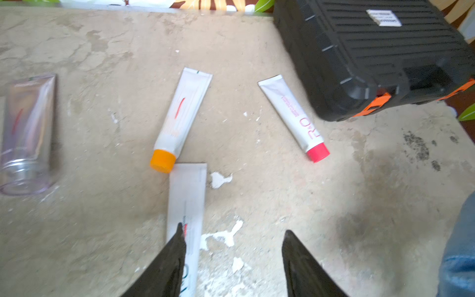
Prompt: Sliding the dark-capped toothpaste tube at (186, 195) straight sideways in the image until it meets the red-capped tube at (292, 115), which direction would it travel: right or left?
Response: right

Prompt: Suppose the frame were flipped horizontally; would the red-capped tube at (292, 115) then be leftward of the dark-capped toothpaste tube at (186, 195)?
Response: yes

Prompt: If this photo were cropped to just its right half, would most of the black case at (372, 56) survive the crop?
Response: yes

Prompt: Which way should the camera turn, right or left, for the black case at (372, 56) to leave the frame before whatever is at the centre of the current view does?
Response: left

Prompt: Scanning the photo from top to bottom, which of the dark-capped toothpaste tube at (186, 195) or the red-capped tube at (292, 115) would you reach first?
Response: the red-capped tube

